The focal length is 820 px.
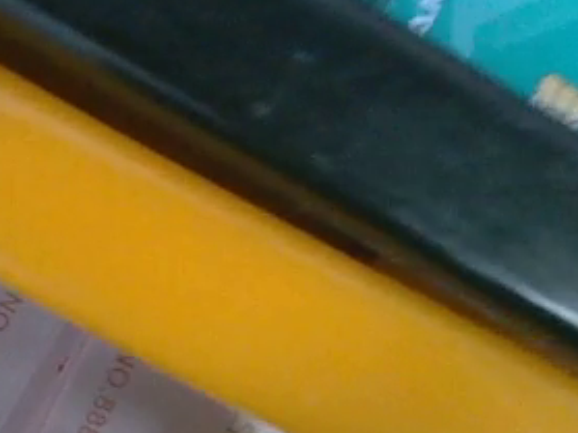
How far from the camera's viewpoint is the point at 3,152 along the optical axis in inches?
1.60

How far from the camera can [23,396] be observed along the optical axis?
0.103 metres

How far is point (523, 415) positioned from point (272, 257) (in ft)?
0.052

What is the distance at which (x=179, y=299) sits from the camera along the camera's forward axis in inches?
1.66

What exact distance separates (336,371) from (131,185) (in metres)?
0.015

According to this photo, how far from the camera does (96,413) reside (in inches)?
4.10

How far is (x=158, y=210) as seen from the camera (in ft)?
0.137

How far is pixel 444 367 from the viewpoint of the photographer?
0.044 meters

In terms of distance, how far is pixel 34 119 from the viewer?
0.134 ft

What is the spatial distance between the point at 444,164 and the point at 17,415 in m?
0.080

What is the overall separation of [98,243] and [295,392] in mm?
13

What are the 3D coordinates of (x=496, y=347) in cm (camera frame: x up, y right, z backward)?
(-0.7, 1.1, -4.5)

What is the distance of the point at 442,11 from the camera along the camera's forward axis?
0.100m

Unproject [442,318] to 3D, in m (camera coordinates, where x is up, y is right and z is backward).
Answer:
(-0.005, 0.008, -0.044)

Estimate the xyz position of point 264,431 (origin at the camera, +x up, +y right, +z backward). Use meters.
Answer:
(-0.029, -0.003, -0.109)

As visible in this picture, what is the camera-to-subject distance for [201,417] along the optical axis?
10.7cm
